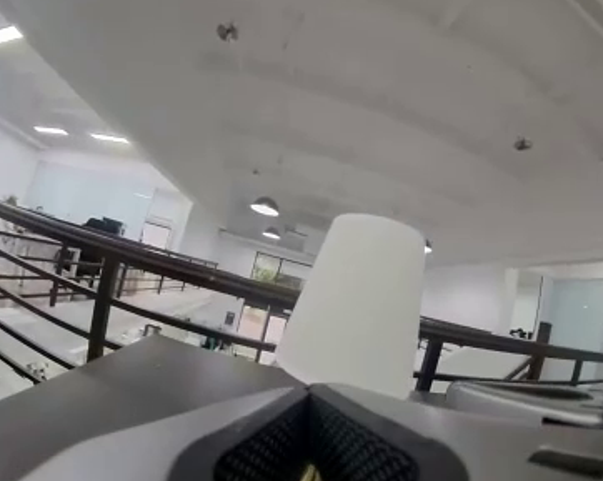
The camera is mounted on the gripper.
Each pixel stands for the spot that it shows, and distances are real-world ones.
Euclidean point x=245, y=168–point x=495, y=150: 4.3 m.
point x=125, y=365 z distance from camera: 0.5 m.
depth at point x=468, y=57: 2.0 m.
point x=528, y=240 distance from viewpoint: 4.2 m.
